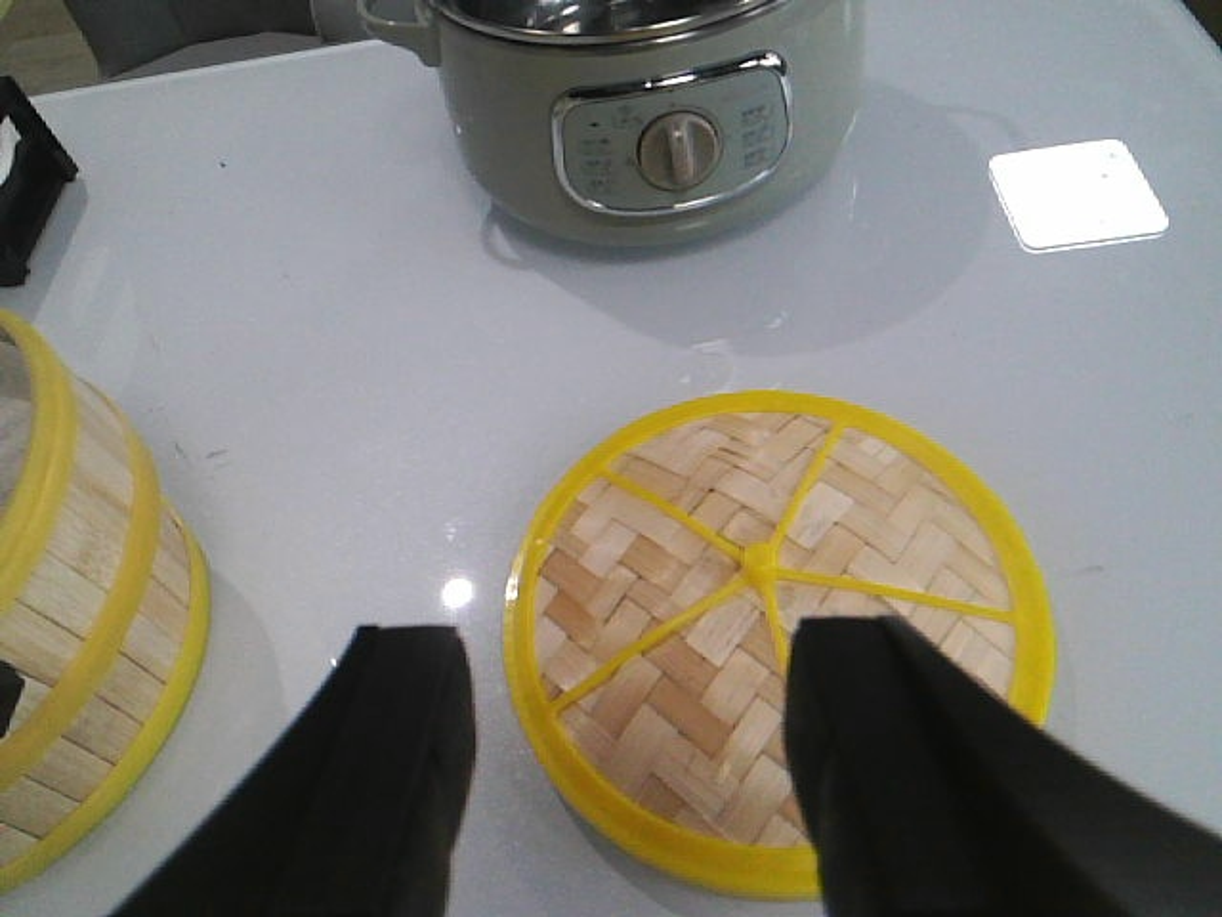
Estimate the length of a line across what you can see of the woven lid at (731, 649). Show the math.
Real span ~ 22.2 cm
Edges: (558, 784), (967, 468)
Span in the image = sqrt((967 - 558)**2 + (784 - 468)**2) = 517 px
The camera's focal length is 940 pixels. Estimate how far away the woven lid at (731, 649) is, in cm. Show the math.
Depth = focal length * real span / span in the image = 940 * 22.2 / 517 = 40.4 cm
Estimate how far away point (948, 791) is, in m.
0.078
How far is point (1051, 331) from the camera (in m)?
0.484
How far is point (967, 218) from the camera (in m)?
0.543
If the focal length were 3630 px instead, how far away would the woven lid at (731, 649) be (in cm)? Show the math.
Depth = focal length * real span / span in the image = 3630 * 22.2 / 517 = 155.9 cm
